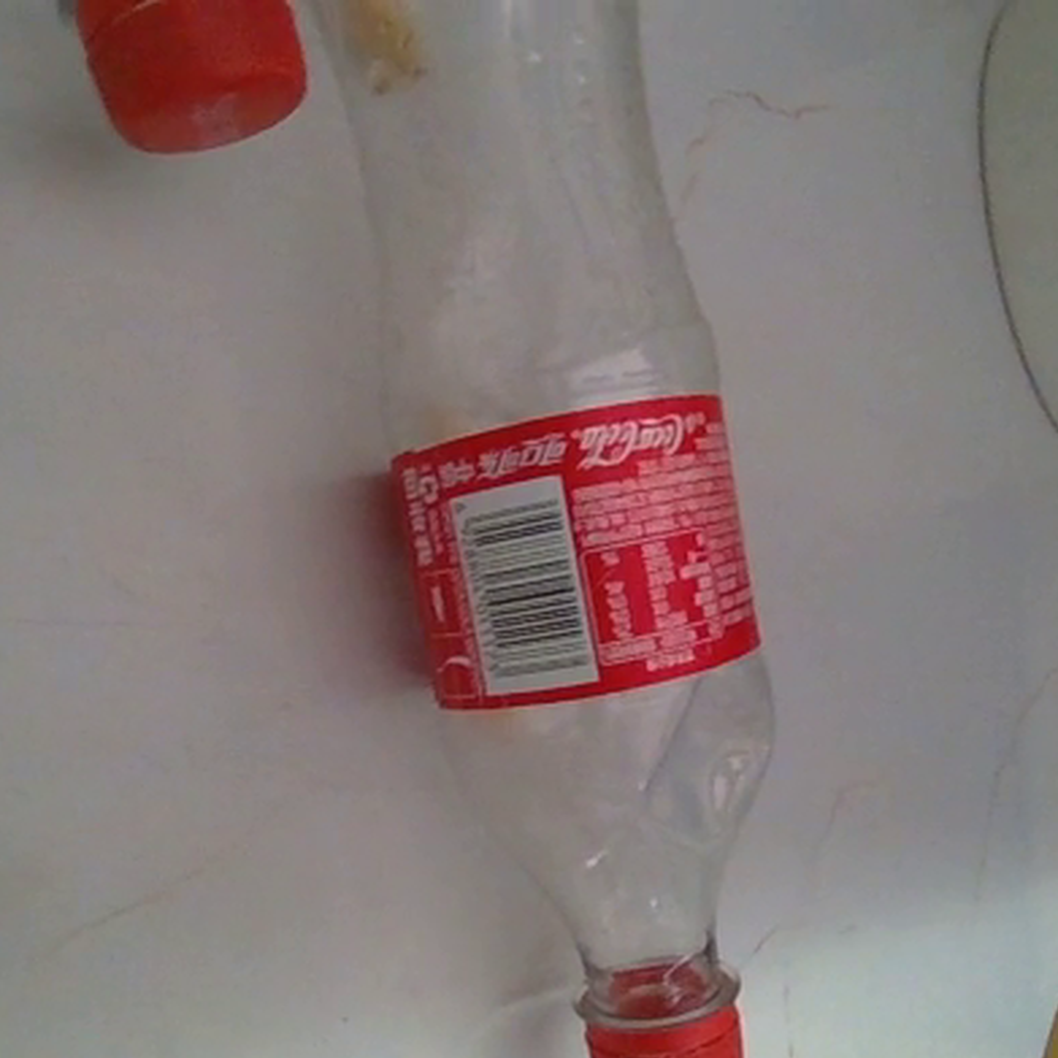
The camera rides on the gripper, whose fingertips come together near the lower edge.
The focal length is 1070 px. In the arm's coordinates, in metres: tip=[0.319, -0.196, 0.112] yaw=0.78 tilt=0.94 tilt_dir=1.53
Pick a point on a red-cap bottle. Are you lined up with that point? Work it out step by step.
Red-cap bottle: pixel (193, 74)
Spot straight below the gripper: (67, 942)
Gap right in the image ≈ -0.006 m (measured in the arm's xy plane; from this camera angle, the point appears right of the landing spot)
Gap up in the image ≈ 0.117 m
Image right, in the arm's axes = (cos(yaw), sin(yaw)) = (cos(0.78), sin(0.78)) = (0.711, 0.703)
Image up, in the arm's axes = (-sin(yaw), cos(yaw)) = (-0.703, 0.711)
Move = gap right × image right + gap up × image up = -0.006 × (0.711, 0.703) + 0.117 × (-0.703, 0.711) = (-0.087, 0.079) m
Target = tip + move = (0.319, -0.196) + (-0.087, 0.079) = (0.232, -0.117) m
Distance to move = √((-0.087)² + 0.079²) = 0.118 m
Lined up (within 0.02 m)? 0.118 ≥ 0.02, so no
